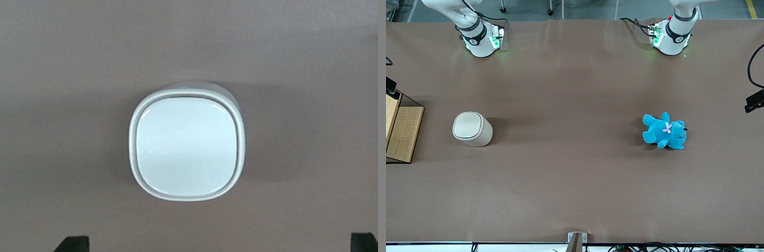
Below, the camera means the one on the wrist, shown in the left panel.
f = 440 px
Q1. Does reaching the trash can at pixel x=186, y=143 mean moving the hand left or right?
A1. Left.

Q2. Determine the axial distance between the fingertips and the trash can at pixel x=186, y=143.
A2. Roughly 0.340 m.

